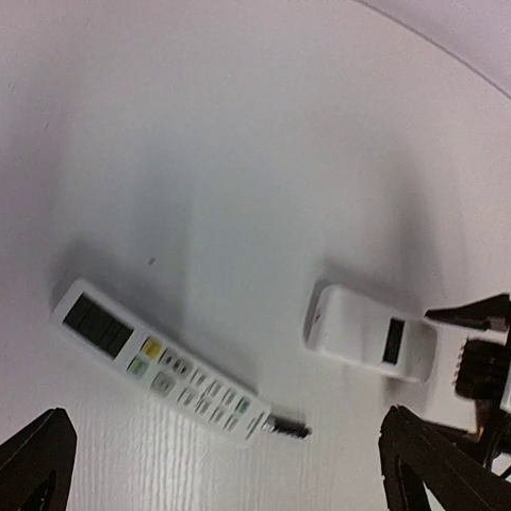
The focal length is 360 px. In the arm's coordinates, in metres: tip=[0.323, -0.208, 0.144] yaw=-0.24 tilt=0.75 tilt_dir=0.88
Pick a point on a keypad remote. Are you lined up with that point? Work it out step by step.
Keypad remote: at (162, 363)
Going straight down, the gripper lands at: (150, 379)
Gap right in the image ≈ 0.007 m
Gap up in the image ≈ 0.010 m
Image right, in the arm's axes = (cos(yaw), sin(yaw)) = (cos(-0.24), sin(-0.24)) = (0.971, -0.238)
Image up, in the arm's axes = (-sin(yaw), cos(yaw)) = (0.238, 0.971)
Move = gap right · image right + gap up · image up = 0.007 · (0.971, -0.238) + 0.010 · (0.238, 0.971) = (0.009, 0.008) m
Goal = tip + move = (0.323, -0.208) + (0.009, 0.008) = (0.332, -0.200) m
Length of the move = √(0.009² + 0.008²) = 0.012 m
Lined up (within 0.02 m)? 0.012 < 0.02, so yes
